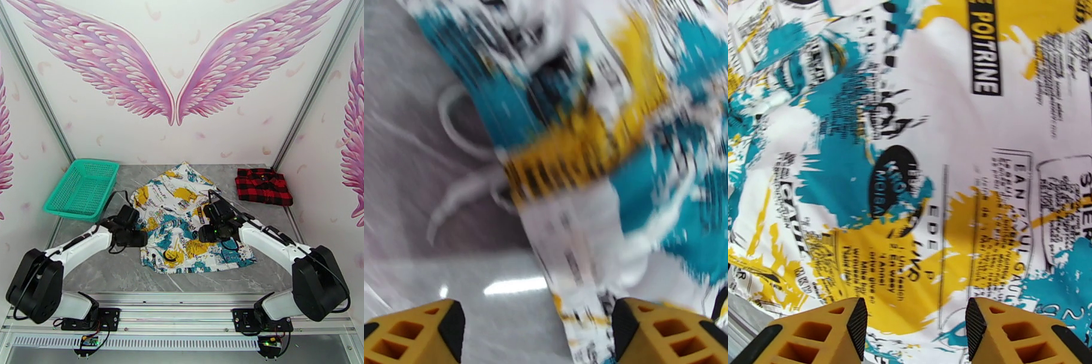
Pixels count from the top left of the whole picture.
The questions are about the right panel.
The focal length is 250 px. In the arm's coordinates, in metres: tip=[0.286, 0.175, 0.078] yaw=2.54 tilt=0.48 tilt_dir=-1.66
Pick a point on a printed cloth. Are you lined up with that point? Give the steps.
Printed cloth: at (921, 167)
Going straight down, the gripper lands at: (943, 260)
Error right in the image ≈ -0.013 m
Error up in the image ≈ 0.054 m
Image right, in the arm's axes = (cos(yaw), sin(yaw)) = (cos(2.54), sin(2.54)) = (-0.824, 0.566)
Image up, in the arm's axes = (-sin(yaw), cos(yaw)) = (-0.566, -0.824)
Move = error right × image right + error up × image up = -0.013 × (-0.824, 0.566) + 0.054 × (-0.566, -0.824) = (-0.020, -0.052) m
Target = tip + move = (0.286, 0.175) + (-0.020, -0.052) = (0.266, 0.123) m
Distance to move = √((-0.020)² + (-0.052)²) = 0.056 m
Lined up (within 0.02 m)? 0.056 ≥ 0.02, so no
